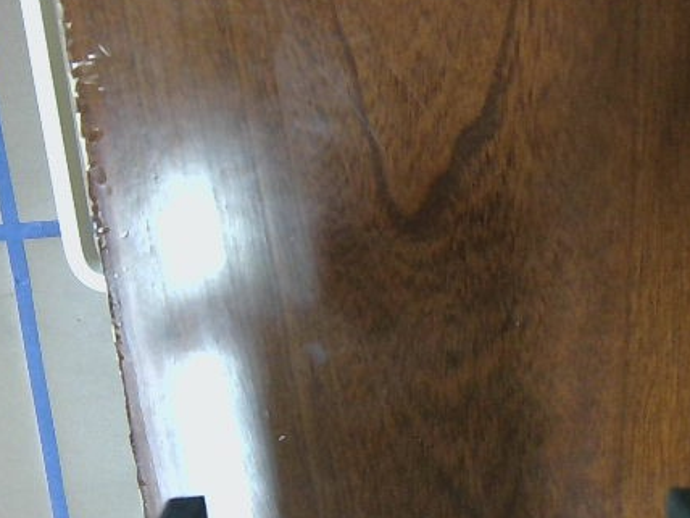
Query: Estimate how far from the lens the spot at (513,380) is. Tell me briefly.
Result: 241 mm.
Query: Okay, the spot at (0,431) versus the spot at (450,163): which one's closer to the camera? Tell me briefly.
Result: The spot at (450,163) sits closer.
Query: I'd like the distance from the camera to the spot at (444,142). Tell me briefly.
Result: The spot at (444,142) sits about 225 mm away.
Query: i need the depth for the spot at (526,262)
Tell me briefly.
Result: 232 mm or so.
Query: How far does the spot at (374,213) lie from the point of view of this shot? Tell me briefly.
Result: Roughly 231 mm.
